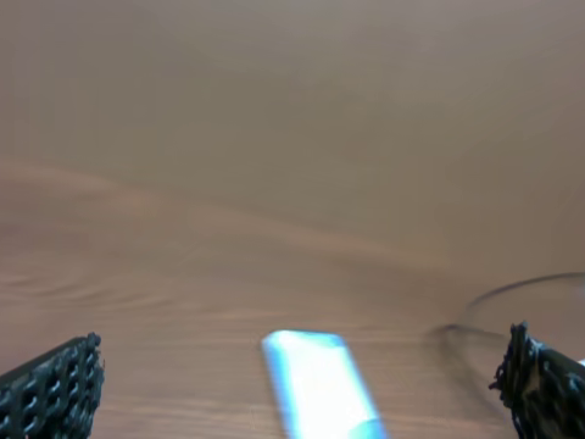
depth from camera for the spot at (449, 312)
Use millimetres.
Around 675 millimetres

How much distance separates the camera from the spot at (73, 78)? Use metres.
Around 0.514 metres

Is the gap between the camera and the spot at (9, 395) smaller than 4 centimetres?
No

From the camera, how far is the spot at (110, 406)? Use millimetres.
Around 296 millimetres

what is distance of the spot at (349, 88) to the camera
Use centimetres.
Around 61.4 centimetres

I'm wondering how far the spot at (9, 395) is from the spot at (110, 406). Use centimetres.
Around 27.5 centimetres

